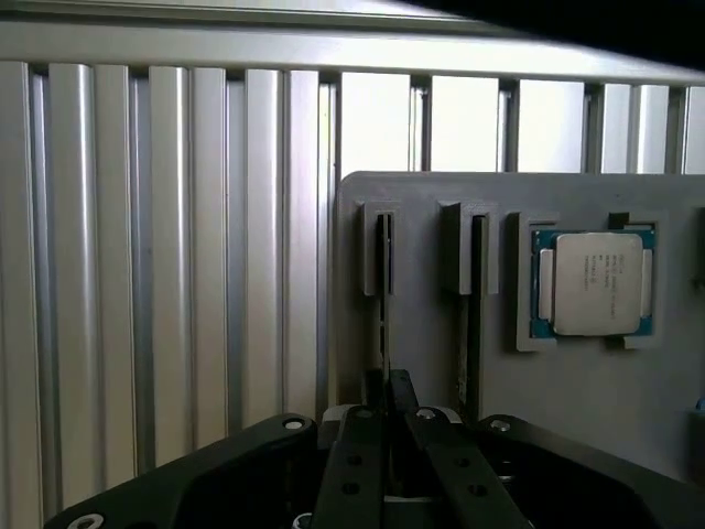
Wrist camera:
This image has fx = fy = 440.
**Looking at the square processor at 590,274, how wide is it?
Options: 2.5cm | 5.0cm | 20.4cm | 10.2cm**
5.0cm

